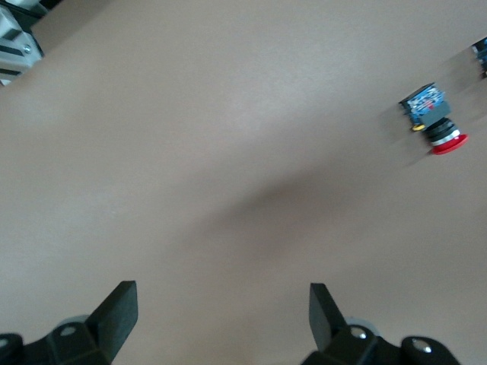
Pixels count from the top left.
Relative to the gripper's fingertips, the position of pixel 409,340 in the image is lower.
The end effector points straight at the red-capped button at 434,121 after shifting 23 cm right and 11 cm up.
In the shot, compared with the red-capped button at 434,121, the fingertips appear lower.
